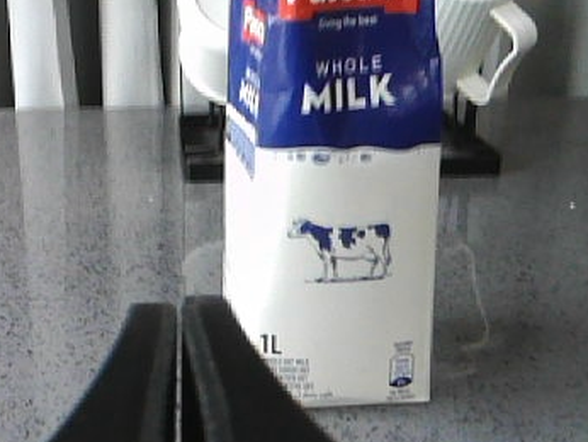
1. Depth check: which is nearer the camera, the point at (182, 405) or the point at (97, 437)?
point at (97, 437)
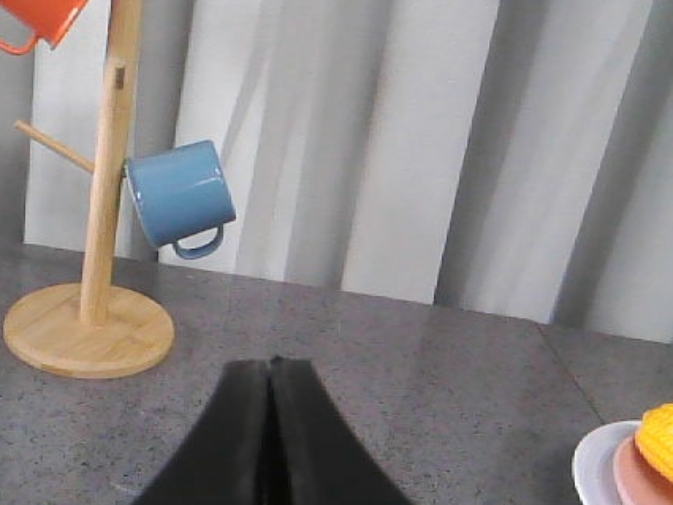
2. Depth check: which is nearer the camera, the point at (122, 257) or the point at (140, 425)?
point at (140, 425)
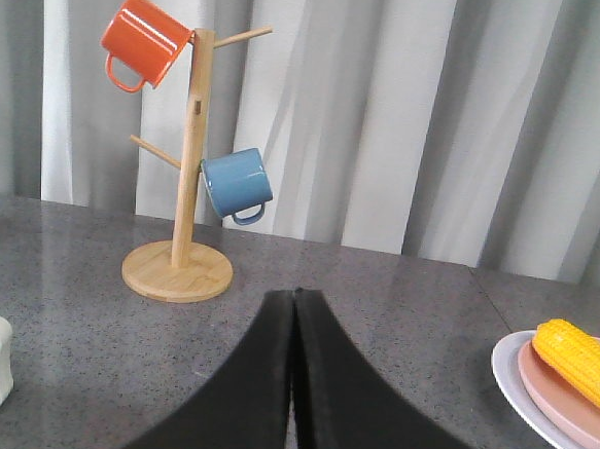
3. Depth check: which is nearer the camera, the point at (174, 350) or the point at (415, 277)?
point at (174, 350)
